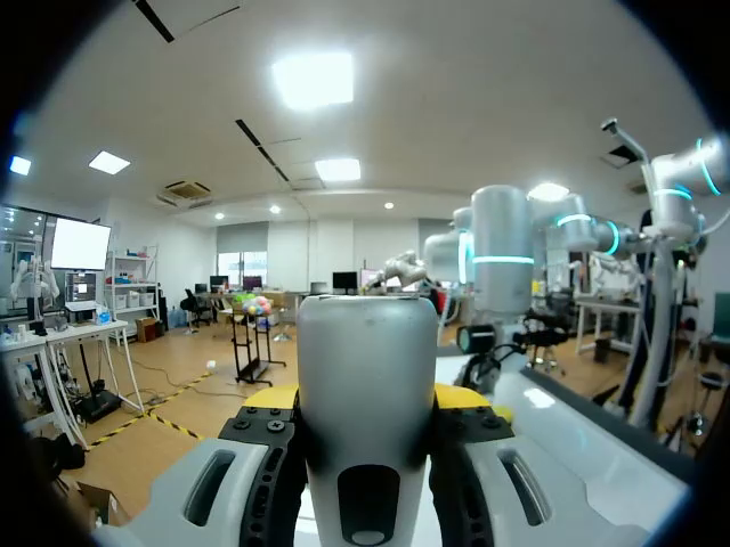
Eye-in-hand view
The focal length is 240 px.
what depth is the point at [212, 350] at
Give it in m.
I'd say 2.95 metres.
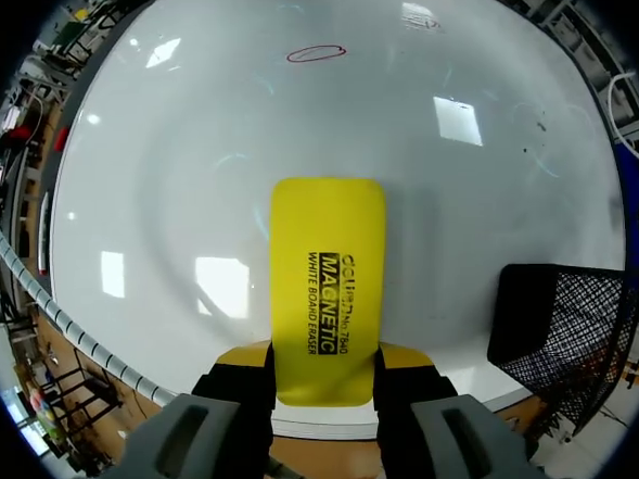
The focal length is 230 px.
what depth is the point at [326, 351] at
Give it in m.
I'd say 0.08 metres.
